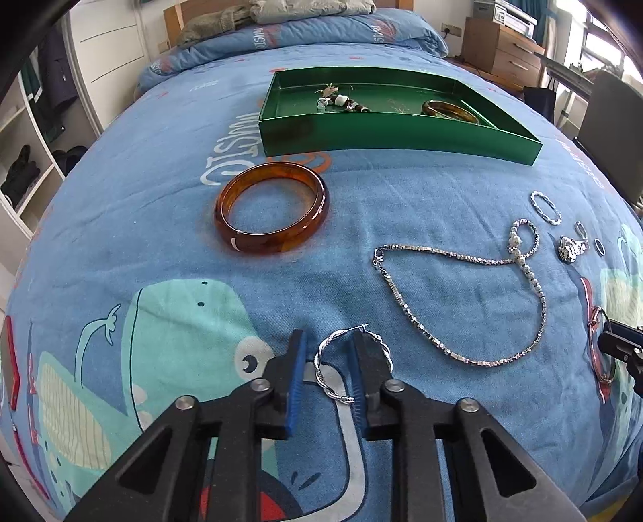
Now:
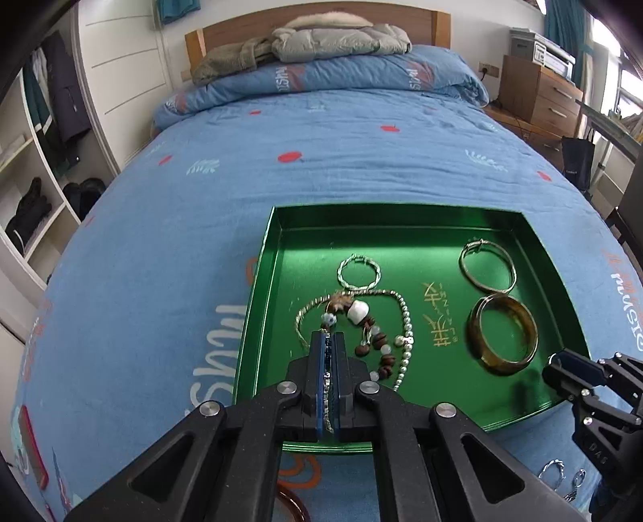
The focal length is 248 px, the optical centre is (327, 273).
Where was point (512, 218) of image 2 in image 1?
[450, 83]
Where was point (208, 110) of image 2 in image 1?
[190, 69]
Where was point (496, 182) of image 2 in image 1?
hidden
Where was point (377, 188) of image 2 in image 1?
hidden
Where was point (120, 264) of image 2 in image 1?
[137, 138]
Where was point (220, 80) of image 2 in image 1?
[202, 42]
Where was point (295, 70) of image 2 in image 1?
[270, 30]
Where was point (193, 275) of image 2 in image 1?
[214, 113]
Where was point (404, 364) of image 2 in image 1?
hidden
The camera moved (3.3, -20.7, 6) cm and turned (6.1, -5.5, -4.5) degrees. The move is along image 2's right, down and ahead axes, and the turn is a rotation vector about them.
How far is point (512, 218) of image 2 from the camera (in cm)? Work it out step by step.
Match in image 1: (450, 83)
Lens distortion: too large to triangulate
Estimated depth ≈ 23.7 cm
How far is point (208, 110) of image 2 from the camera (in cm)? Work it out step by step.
Match in image 1: (190, 69)
Lens distortion: too large to triangulate
Estimated depth ≈ 80.7 cm
